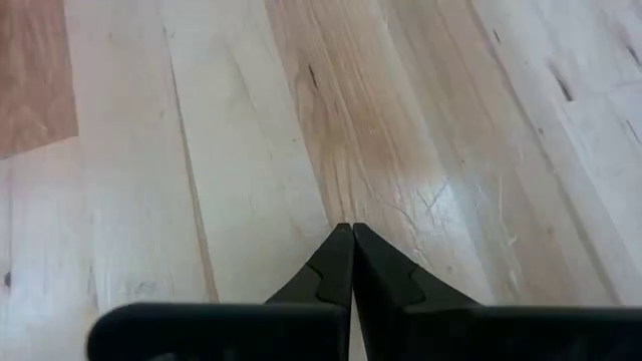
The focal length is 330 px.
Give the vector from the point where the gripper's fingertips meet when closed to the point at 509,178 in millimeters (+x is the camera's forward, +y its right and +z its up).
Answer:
(1, 54, 19)

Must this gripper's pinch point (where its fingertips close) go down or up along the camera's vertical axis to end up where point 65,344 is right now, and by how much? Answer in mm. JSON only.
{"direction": "down", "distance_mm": 30}

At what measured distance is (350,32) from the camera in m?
0.11

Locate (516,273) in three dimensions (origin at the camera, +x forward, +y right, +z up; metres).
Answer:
(0.104, 0.063, -0.029)

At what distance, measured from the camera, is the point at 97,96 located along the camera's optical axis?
11.3cm

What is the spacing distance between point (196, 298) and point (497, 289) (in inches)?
3.69

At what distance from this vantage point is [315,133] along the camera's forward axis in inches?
4.22

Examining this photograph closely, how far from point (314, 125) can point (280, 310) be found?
0.08 metres

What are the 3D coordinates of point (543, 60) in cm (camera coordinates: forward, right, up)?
(11.8, 8.1, 4.4)

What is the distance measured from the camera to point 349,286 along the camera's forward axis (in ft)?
0.21

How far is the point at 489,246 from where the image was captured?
106 millimetres

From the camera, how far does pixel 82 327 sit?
9.7 cm

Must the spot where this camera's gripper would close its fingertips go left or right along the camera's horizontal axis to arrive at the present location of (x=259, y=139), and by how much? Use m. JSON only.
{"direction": "left", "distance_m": 0.031}

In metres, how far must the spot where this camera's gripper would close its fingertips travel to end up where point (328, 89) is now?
0.05

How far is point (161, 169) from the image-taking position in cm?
10.5

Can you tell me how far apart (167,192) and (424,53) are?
3.83 inches

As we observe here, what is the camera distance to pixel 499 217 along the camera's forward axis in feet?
0.35

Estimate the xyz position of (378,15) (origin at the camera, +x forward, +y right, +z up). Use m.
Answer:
(0.120, 0.021, 0.062)

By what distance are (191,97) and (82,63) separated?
0.04 meters

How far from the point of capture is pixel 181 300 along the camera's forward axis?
9.7 centimetres

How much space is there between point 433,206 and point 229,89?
0.08 meters

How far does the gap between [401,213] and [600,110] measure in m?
0.08
